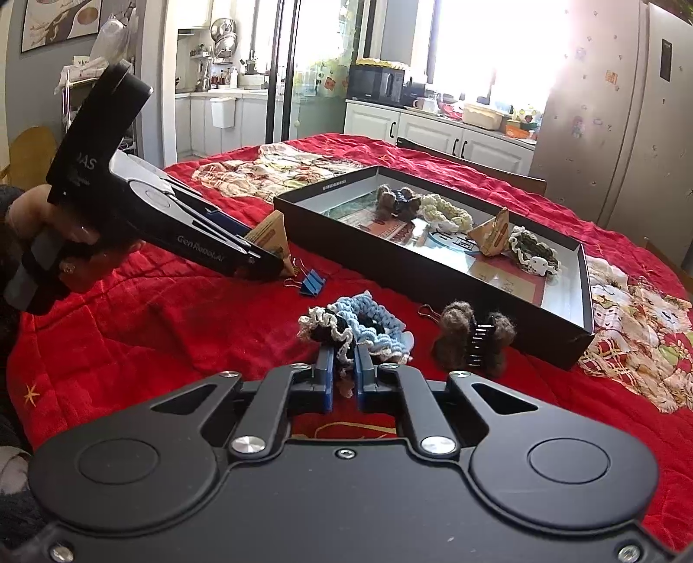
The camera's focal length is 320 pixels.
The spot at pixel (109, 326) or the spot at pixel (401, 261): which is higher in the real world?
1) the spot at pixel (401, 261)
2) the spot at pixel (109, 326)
1
